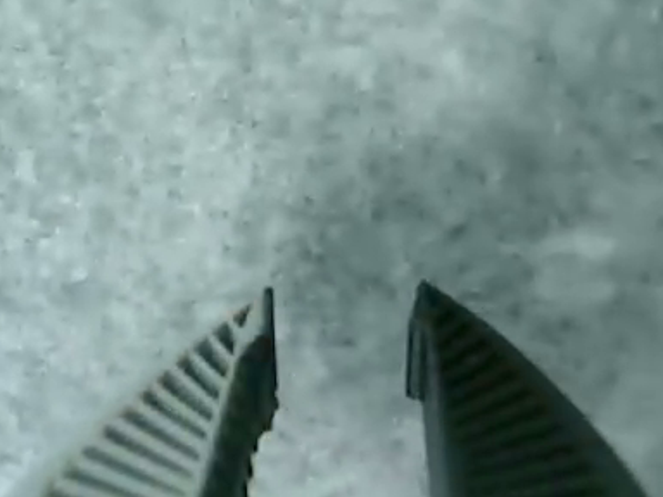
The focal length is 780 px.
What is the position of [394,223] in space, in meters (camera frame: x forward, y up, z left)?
(0.126, 0.004, -0.010)

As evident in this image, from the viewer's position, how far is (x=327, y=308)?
130mm

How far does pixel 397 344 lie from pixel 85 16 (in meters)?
0.074

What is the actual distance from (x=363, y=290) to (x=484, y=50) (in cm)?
4.3

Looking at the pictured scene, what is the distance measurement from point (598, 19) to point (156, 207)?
7.7cm

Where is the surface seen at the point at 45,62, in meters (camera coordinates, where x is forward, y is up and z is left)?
(0.130, 0.031, 0.047)

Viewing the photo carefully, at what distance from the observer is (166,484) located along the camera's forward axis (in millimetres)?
88

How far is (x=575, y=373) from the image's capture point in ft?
0.414

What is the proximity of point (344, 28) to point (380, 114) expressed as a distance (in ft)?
0.048

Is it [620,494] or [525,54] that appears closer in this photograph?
[620,494]

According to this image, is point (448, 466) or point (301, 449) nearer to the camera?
point (448, 466)

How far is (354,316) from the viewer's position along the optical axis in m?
0.130

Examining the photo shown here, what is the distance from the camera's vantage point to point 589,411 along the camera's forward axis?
5.01 inches

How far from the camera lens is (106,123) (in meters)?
0.130

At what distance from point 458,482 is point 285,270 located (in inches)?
2.08

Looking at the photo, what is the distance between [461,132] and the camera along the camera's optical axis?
12.2cm

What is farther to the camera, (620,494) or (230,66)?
(230,66)

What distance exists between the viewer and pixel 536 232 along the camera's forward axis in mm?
123

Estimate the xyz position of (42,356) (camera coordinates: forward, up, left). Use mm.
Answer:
(139, -19, 51)

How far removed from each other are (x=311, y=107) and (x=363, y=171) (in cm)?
1.3

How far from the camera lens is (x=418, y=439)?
131mm
